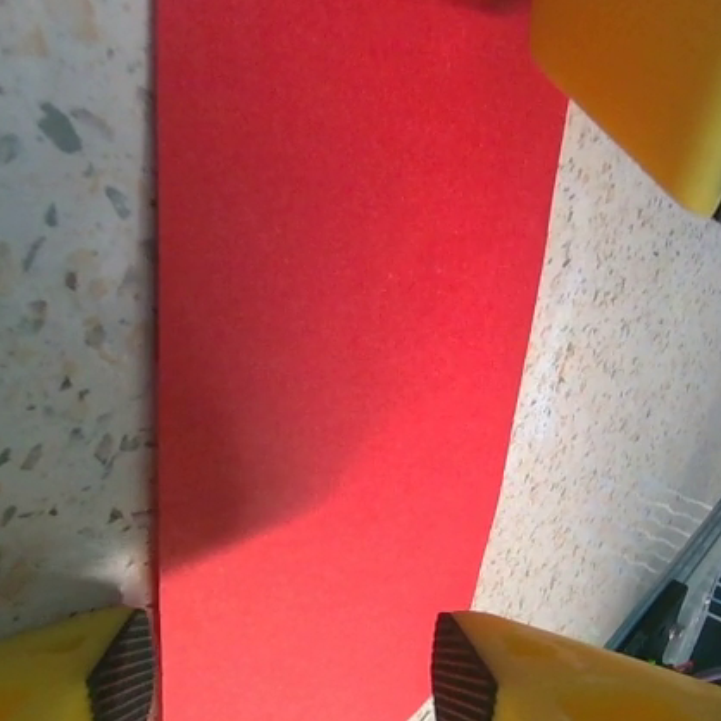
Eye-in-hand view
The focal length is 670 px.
Along the gripper's forward direction, how far do the fingertips have left to the narrow red rectangle at <335, 328> (mm)?

Looks like 29 mm.

how far left right up down to get on the narrow red rectangle at <335, 328>
I need it in mm.

The move is 6 mm to the right and 35 mm up.

